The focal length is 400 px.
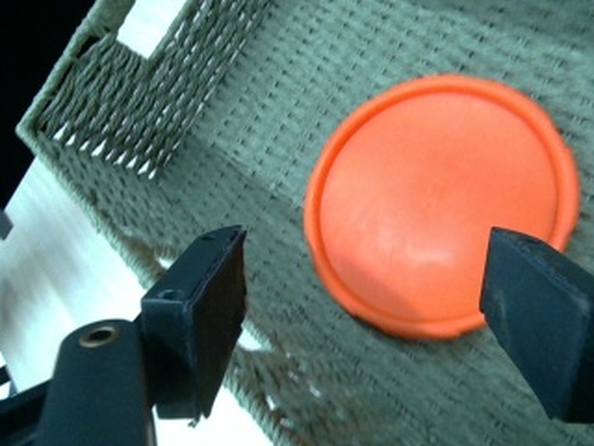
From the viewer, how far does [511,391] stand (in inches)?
7.58

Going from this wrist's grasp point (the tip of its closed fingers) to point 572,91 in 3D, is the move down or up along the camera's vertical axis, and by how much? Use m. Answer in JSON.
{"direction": "up", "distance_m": 0.079}

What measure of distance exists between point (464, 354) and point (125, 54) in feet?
0.964

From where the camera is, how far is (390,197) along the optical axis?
235mm

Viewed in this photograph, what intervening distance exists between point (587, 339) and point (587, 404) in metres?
0.013

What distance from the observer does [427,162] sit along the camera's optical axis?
0.751ft

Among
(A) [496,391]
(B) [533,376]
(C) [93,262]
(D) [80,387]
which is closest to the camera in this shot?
(D) [80,387]

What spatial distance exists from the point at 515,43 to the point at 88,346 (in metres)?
0.266

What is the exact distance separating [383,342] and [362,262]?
0.048 meters

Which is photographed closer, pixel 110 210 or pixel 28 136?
pixel 110 210

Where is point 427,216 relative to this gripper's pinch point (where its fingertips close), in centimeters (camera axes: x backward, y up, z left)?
(-11.0, 1.0, -5.7)

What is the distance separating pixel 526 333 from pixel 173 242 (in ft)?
0.688

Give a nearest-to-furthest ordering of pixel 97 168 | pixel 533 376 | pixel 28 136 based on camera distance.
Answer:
pixel 533 376, pixel 28 136, pixel 97 168

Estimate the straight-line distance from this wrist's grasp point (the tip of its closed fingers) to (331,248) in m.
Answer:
0.134

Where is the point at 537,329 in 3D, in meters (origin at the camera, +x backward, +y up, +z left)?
(-0.076, -0.021, -0.048)

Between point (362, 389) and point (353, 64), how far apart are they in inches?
8.62

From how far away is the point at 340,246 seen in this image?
242 mm

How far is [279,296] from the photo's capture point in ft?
0.887

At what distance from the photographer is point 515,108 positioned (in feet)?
0.673

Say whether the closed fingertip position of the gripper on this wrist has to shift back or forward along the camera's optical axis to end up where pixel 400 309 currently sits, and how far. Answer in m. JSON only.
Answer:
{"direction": "forward", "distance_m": 0.104}

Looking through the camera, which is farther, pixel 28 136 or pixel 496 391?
pixel 28 136

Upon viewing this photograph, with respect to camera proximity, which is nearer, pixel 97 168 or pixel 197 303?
pixel 197 303

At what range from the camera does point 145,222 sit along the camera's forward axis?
25.1 centimetres

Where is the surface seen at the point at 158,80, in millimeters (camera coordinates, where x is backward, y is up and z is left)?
(-316, 109, 105)

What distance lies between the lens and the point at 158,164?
0.357m

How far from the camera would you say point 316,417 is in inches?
5.86

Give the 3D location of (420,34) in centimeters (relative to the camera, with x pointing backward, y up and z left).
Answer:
(-26.8, 12.8, -8.4)
